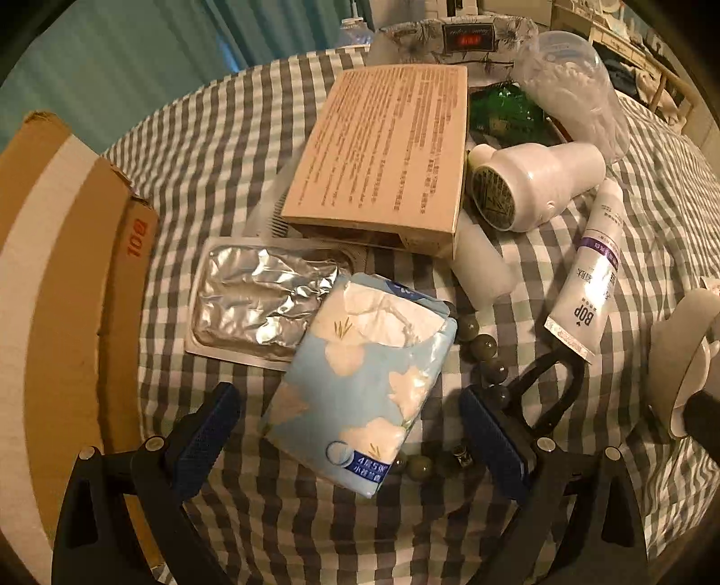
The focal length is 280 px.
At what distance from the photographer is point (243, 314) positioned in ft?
0.420

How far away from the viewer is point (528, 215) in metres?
0.105

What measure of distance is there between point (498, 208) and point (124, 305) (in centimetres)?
22.0

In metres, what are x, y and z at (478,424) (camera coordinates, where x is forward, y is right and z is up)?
(0.089, 0.046, -0.044)

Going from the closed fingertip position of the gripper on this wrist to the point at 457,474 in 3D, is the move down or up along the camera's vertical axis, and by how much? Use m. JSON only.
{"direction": "down", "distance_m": 0.040}

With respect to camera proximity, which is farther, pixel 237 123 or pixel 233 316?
pixel 237 123

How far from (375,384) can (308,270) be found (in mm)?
63

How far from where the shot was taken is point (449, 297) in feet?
0.396

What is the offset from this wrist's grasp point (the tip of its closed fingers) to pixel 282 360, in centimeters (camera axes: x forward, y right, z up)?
(-0.5, -3.3, 0.9)

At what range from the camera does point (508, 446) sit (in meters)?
0.067

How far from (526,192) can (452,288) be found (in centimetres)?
5.8

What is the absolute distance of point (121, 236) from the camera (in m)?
0.131

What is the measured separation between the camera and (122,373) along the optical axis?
124 mm

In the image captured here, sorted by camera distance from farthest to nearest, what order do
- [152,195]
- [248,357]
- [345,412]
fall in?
1. [152,195]
2. [248,357]
3. [345,412]

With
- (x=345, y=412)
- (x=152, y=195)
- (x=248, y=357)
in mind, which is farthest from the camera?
(x=152, y=195)

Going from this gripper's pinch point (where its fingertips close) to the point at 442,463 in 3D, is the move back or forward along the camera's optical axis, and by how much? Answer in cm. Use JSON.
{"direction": "back", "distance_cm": 2.8}

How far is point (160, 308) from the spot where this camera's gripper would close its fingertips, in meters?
0.130

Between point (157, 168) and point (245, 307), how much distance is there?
19.7cm

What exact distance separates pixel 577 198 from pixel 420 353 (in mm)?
137

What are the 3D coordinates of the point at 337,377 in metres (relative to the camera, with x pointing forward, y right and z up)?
(0.097, -0.006, -0.026)

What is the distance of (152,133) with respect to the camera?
8.02 inches

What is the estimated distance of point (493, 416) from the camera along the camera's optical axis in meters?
0.081

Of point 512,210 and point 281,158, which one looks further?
point 281,158

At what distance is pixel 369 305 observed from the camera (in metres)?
0.103

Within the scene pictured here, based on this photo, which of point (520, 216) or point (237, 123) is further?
point (237, 123)

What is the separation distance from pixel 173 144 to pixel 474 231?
0.901 feet

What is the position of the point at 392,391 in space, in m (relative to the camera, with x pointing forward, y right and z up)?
(0.093, 0.014, -0.030)
